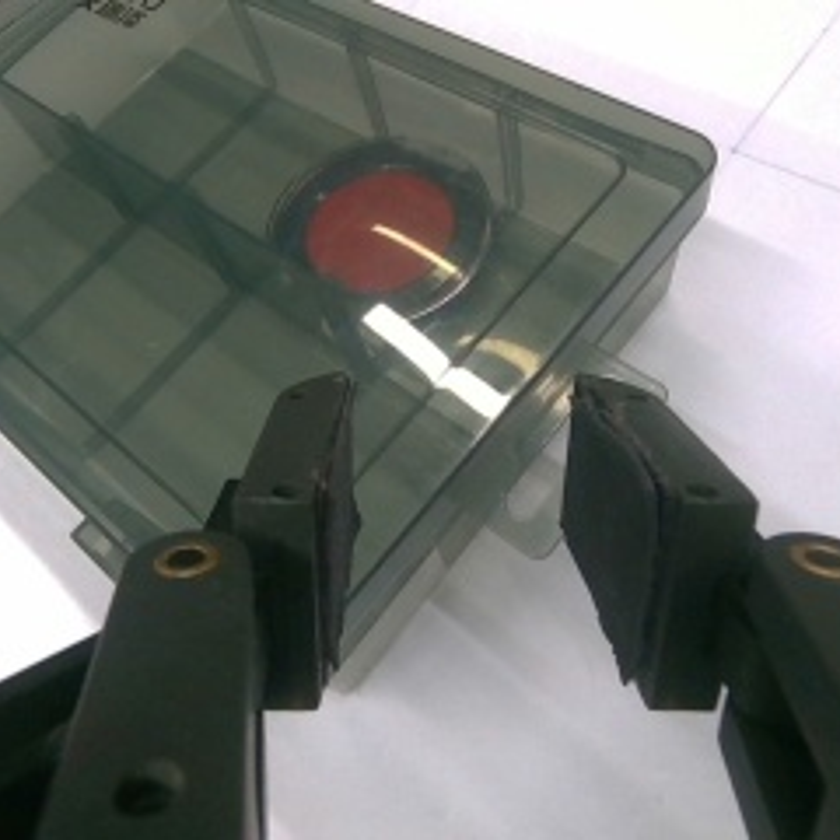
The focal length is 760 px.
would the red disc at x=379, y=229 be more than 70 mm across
No.

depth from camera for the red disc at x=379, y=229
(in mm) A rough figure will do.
201 mm.

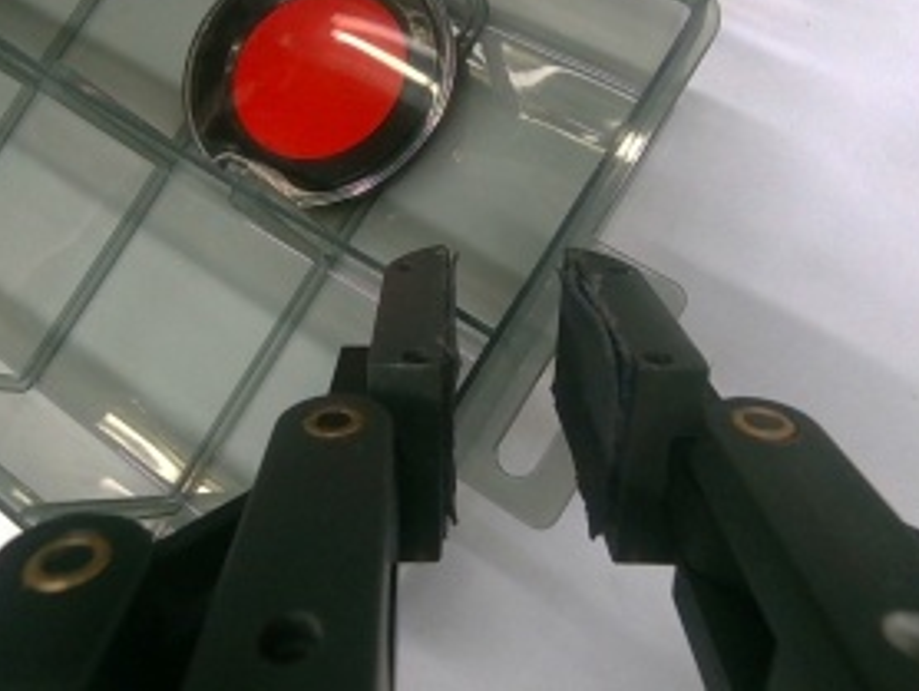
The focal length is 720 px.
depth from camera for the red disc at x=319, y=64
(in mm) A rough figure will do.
155 mm.

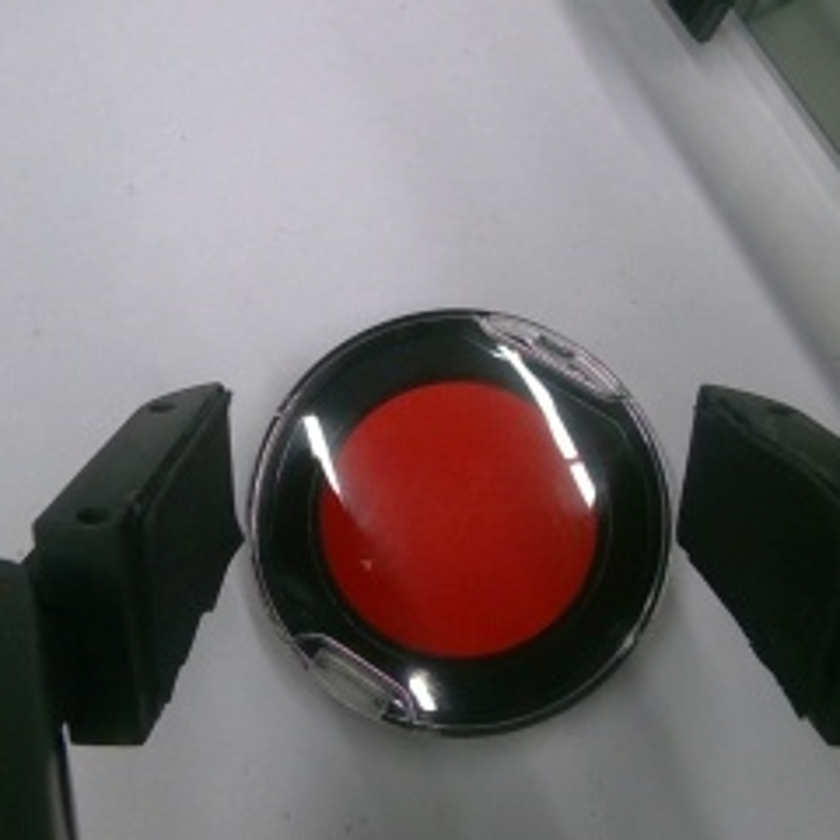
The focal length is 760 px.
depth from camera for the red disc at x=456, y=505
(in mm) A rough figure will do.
111 mm.

